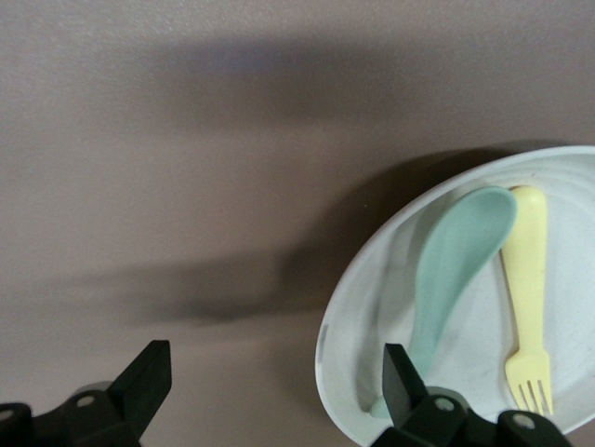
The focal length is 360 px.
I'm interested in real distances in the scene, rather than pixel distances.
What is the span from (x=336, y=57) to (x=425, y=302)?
0.391 ft

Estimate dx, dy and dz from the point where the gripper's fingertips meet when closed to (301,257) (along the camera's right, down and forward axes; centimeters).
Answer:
(1.1, -4.8, 1.0)

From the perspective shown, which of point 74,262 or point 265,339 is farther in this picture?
point 265,339

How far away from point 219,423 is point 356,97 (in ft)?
0.653

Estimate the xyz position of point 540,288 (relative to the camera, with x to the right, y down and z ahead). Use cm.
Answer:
(12.7, 3.2, 18.8)

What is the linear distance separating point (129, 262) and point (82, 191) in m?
0.037

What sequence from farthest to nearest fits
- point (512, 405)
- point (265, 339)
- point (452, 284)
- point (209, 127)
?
point (512, 405)
point (265, 339)
point (452, 284)
point (209, 127)

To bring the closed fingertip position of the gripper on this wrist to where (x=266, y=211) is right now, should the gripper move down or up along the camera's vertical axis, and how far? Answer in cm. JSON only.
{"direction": "up", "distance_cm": 6.9}

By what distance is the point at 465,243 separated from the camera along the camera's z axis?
0.162 m

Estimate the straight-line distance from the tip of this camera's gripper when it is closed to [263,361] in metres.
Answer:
0.040

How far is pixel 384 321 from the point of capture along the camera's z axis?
199 millimetres

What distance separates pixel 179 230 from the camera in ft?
0.528

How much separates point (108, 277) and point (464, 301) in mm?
182

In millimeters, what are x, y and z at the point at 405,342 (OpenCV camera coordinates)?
(60, 66, 205)

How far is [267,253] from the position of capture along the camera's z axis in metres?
0.171

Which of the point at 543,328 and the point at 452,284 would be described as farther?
the point at 543,328

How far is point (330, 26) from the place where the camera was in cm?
13.4

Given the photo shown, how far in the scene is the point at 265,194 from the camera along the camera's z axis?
0.520 ft

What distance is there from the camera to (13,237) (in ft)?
0.502

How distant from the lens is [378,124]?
0.151 m

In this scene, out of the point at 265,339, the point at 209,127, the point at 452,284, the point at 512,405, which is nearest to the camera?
the point at 209,127

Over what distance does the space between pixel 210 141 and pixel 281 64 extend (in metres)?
0.041

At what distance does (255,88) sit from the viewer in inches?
5.50

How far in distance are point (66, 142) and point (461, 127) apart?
163 mm

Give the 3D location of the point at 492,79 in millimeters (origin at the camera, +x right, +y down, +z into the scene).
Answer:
(80, -62, 149)

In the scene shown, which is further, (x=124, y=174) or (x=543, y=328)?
(x=543, y=328)

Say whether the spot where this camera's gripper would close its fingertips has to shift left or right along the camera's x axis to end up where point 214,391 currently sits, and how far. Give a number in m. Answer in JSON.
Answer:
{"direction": "left", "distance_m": 0.039}
